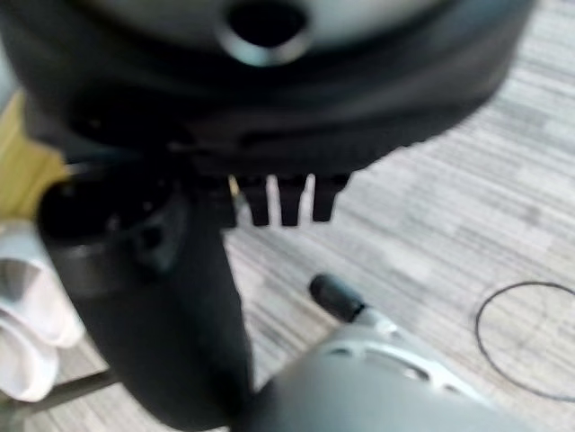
**What's the distance from my viewpoint to point (541, 124)? Measure in cm. Round it. Return JSON.**
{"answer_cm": 49}

**Could you work out the distance between point (126, 403) and point (186, 318)? Measure in cm. Round it. Return JSON.**
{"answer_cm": 72}

**I need to know: is point (126, 403) over 100 cm from the camera? Return JSON.**
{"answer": false}

**Give the depth of point (563, 401) relative to the camera. Measure in cm. Round it. Return JSON.**
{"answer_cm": 41}

